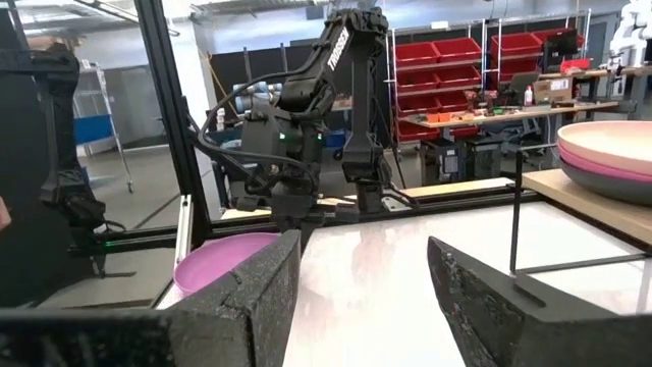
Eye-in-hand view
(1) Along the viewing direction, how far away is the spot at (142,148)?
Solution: 4.29 metres.
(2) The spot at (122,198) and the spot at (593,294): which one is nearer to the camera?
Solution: The spot at (593,294).
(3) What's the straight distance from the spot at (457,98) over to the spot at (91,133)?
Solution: 4.12 metres.
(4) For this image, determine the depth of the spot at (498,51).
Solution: 3.76 metres.
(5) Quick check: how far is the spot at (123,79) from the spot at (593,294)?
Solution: 4.87 metres.
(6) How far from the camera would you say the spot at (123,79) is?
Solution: 4.07 metres.
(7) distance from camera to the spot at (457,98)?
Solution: 3.70 metres.
